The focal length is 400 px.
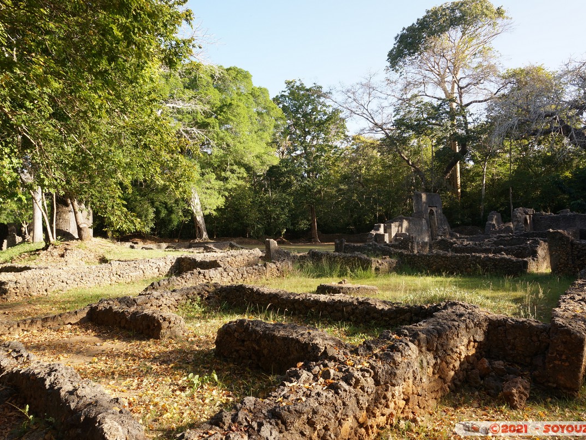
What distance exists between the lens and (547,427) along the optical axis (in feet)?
12.1

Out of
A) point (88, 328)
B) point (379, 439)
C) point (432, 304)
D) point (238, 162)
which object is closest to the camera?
point (379, 439)

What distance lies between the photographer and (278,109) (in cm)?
3482

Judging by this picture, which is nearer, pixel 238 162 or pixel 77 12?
pixel 77 12

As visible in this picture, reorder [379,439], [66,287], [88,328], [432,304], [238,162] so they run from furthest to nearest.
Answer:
[238,162] > [66,287] > [88,328] > [432,304] > [379,439]

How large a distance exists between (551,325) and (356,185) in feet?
101

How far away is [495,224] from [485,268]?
1600 cm

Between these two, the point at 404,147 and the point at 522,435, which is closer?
the point at 522,435

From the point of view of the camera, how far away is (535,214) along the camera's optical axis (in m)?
23.8

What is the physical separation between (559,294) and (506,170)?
30.5 m

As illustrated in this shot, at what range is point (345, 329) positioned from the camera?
21.2ft

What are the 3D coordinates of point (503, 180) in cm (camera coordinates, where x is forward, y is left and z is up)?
(3331, -1738, 329)

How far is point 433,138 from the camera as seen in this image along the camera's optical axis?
3301cm

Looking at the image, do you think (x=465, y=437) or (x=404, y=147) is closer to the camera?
(x=465, y=437)

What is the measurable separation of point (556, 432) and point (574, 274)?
8.81 metres

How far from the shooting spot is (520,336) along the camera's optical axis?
4.93 meters

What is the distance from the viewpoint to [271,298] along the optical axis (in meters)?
8.11

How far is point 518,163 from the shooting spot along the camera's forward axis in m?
34.1

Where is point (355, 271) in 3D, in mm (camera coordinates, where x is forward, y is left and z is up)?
(12386, -1924, -1577)

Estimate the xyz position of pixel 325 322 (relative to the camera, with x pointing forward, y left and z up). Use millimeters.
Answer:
(7057, -577, -1792)

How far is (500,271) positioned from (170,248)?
1687cm

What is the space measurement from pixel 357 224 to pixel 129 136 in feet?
92.1

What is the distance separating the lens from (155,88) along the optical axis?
1009 cm
